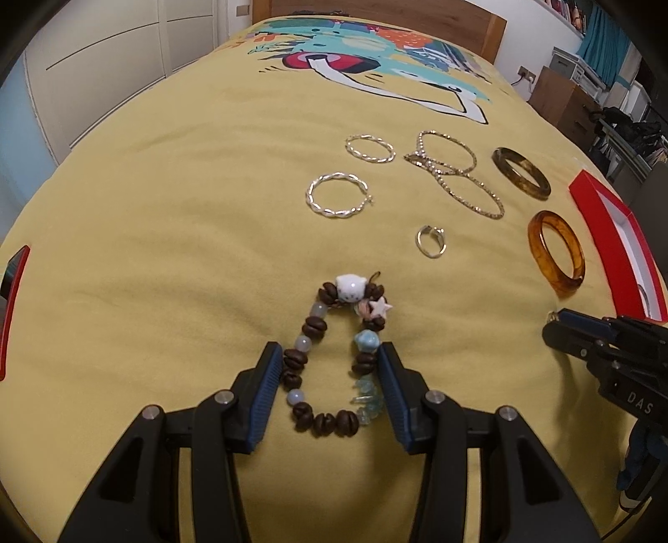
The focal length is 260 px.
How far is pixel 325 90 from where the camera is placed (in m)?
0.249

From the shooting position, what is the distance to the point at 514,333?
11.9cm

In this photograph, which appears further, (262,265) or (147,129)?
(147,129)

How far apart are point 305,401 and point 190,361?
5.5cm

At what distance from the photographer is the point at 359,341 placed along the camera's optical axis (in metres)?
0.108

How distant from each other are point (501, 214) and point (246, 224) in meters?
0.183

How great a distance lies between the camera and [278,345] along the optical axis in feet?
0.339

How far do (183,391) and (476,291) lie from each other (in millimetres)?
158

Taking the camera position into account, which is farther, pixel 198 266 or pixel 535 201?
pixel 535 201

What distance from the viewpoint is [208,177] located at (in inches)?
6.13

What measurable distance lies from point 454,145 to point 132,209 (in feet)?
0.934

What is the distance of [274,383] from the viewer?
0.094m

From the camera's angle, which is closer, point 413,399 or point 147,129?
point 413,399

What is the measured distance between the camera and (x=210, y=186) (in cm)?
15.1

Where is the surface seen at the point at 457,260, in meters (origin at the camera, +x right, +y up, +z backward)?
(0.074, 0.012, -0.137)

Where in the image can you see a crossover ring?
(431, 241)

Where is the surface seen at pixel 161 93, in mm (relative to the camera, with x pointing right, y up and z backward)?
(-305, 339, -291)

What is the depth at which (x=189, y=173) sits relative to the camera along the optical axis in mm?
159
